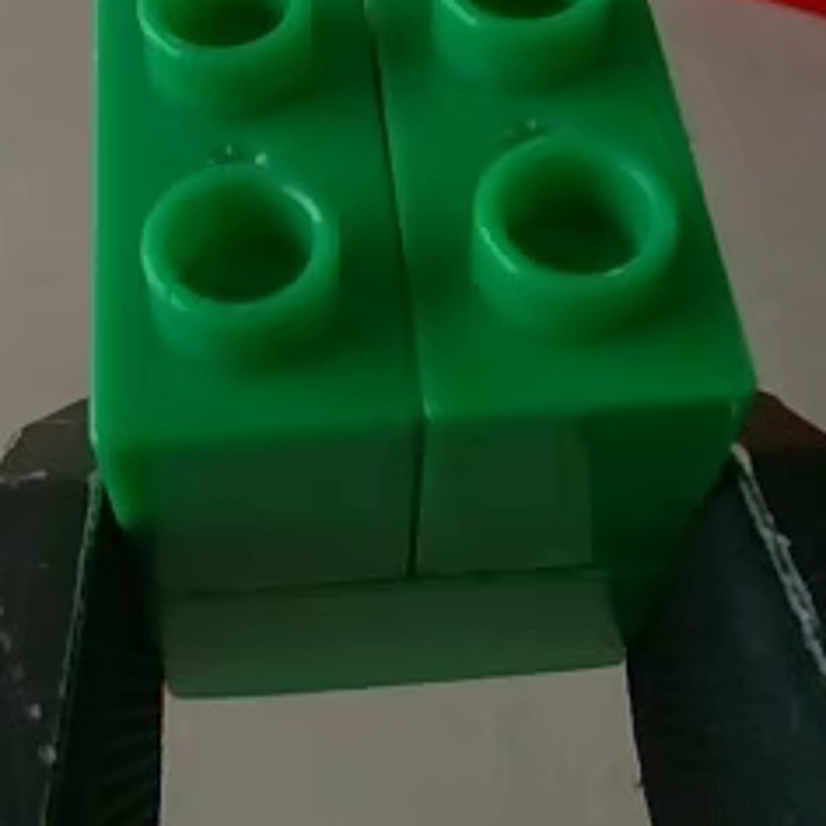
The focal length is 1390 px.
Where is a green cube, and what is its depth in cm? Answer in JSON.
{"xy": [250, 313], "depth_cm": 7.0}
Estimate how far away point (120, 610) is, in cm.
7.9
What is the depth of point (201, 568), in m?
0.082
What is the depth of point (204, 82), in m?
0.079
